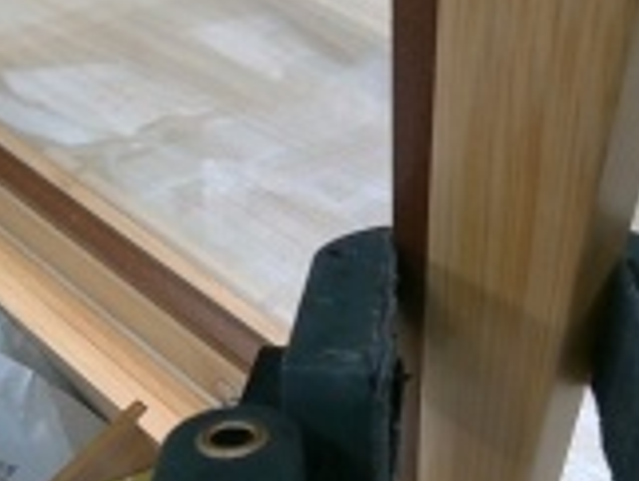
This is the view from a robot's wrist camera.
From where the picture was taken, the spot at pixel column 180, row 105 is about 347 mm away.
From where the picture was taken, the spot at pixel column 89, row 89 is about 362 mm away.
From where the picture was taken, the spot at pixel column 97, row 459 is about 174 mm away.
From where the picture was taken, the spot at pixel column 442, row 415 is about 107 mm away.
